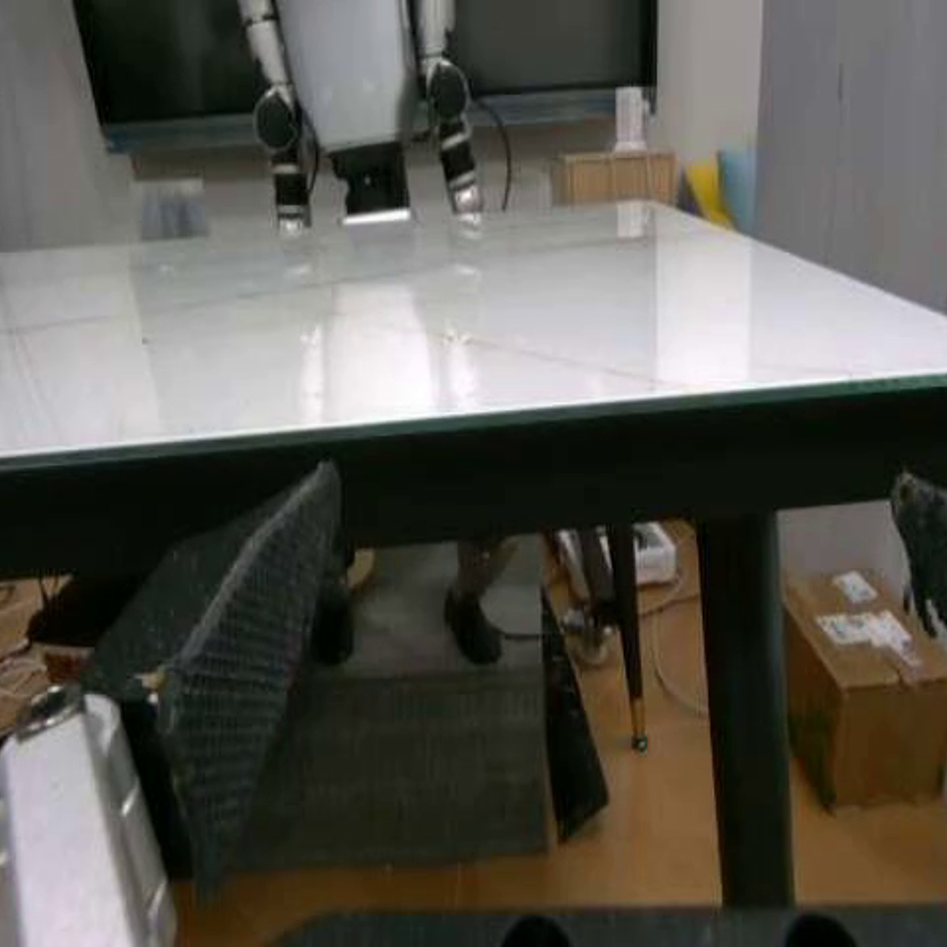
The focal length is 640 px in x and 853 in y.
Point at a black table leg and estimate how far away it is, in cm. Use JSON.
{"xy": [738, 553], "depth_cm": 35.2}
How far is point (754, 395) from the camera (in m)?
0.254
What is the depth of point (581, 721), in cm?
122.3
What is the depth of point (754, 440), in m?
0.264
